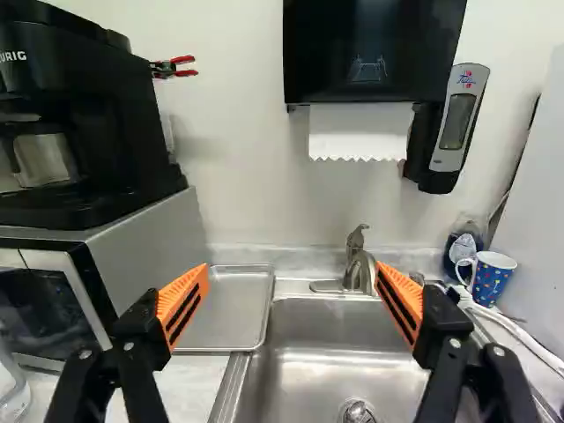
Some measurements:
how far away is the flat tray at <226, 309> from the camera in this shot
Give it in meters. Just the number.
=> 0.628
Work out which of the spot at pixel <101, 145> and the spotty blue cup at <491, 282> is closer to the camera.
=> spot at pixel <101, 145>
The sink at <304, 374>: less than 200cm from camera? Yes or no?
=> Yes
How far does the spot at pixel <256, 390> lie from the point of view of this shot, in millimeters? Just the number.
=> 461
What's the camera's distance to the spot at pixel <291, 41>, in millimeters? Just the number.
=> 353
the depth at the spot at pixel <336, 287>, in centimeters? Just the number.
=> 67.2
